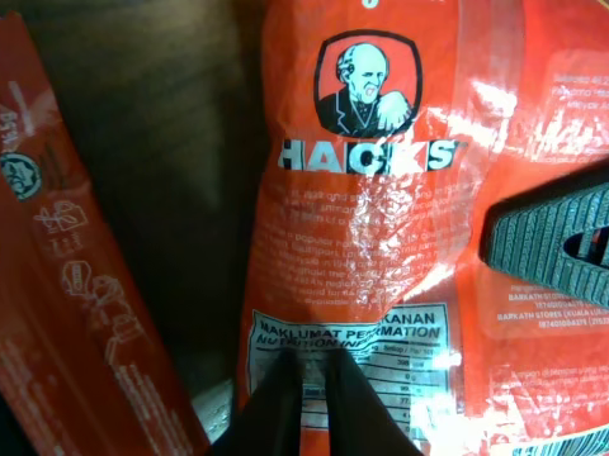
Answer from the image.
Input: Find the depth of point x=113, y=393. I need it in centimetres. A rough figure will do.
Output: roughly 8 cm
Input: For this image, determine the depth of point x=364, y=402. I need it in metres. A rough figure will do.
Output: roughly 0.07 m
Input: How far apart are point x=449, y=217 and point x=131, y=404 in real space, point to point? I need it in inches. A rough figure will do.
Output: roughly 3 in
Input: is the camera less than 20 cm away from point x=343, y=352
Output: yep
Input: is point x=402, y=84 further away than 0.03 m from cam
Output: yep
